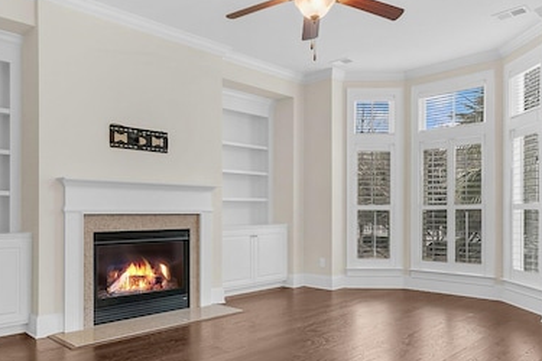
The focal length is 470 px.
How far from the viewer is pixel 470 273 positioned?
236 inches

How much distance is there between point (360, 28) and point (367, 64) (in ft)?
4.46

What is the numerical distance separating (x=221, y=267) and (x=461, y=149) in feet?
11.3

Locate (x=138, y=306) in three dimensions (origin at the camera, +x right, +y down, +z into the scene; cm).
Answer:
(-134, 127, 460)

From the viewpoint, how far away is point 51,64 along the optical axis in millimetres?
4151

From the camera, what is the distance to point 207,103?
5443mm

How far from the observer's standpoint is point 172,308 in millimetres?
4896

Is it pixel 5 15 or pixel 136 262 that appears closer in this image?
pixel 5 15

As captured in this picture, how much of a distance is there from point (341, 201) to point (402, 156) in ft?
3.42

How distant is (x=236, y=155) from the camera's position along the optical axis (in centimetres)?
676

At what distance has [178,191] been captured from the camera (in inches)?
196

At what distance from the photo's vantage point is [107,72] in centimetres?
454

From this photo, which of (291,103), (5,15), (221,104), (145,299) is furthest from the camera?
(291,103)

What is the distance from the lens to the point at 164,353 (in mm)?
3468

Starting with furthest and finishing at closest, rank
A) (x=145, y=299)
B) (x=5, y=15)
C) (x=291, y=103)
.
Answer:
1. (x=291, y=103)
2. (x=145, y=299)
3. (x=5, y=15)

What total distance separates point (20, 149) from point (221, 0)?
2274 millimetres

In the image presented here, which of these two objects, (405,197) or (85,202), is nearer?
(85,202)

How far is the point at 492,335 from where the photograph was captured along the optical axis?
13.3 feet

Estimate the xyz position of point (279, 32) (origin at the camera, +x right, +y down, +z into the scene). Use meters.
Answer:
(0.09, -1.59, 5.23)

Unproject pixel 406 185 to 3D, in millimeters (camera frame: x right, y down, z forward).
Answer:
(1891, 87, 6649)

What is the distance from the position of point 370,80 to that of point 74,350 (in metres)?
5.19

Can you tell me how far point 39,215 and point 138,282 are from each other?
121 centimetres
